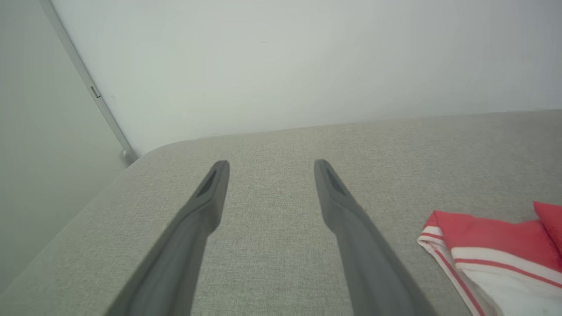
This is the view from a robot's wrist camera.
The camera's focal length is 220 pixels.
### How far is the garment at pixel (495,245) from where the picture was taken?
About 16.5 cm.

### Give the depth of point (365,299) relative to the camera.
About 5.7 cm.

### How far is point (403,221) from where the picture was taken?
About 21.3 cm.

### What's the camera depth reading for point (303,75)?
About 57.6 cm.

### What's nearer the camera in this picture, point (363,259) or point (417,186)?
Point (363,259).

